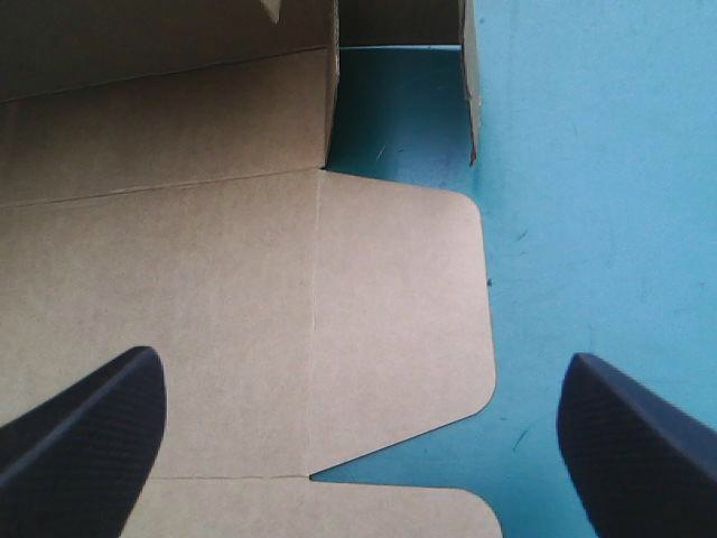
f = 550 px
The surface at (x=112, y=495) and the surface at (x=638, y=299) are 9 in apart.
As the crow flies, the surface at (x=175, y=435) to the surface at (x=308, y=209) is 5 in.
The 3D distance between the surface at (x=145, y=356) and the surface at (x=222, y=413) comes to 7 in.
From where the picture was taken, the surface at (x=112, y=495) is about 4 in away.
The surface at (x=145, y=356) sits 4 in from the camera.
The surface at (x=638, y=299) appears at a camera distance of 10 in.
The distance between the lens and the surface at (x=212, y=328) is 11 in.
